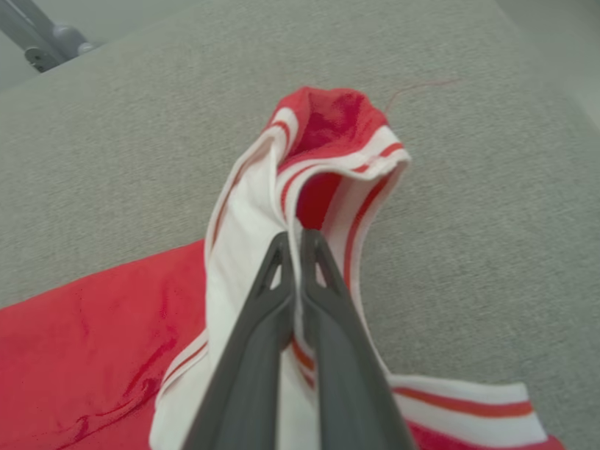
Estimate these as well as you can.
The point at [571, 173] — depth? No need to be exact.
Its depth is about 21 centimeters.
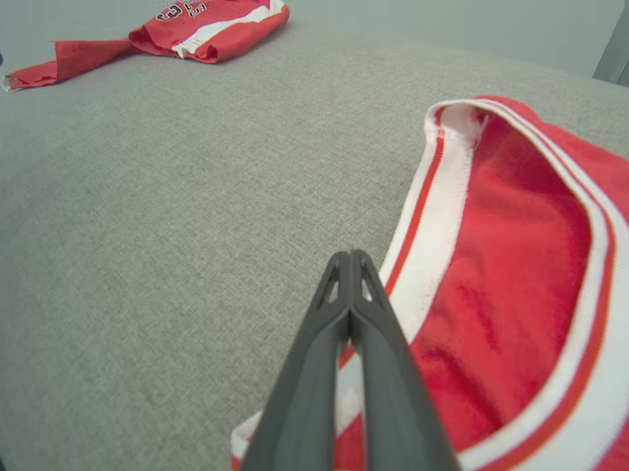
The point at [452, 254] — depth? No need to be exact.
Its depth is about 12 centimeters.
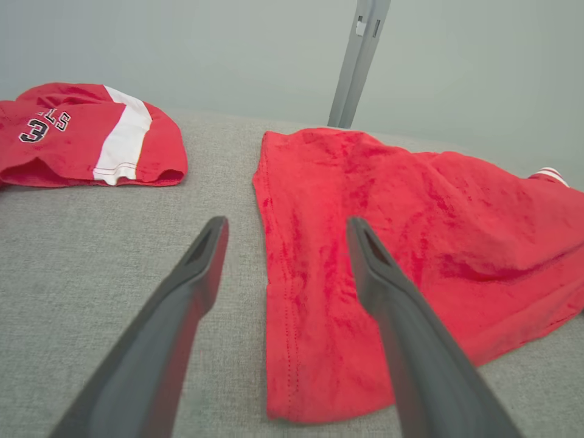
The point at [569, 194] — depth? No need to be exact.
Its depth is about 29 centimeters.
